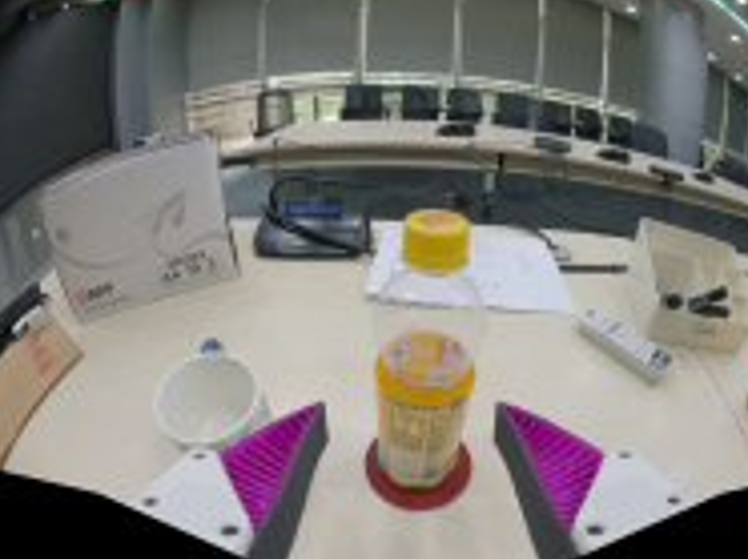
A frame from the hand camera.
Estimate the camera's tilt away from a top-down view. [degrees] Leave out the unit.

58

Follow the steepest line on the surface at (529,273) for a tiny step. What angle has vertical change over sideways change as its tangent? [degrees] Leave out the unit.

3

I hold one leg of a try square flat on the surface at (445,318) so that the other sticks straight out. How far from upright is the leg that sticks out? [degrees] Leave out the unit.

66

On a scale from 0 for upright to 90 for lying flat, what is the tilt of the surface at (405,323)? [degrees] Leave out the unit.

17

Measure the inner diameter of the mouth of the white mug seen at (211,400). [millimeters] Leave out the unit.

89

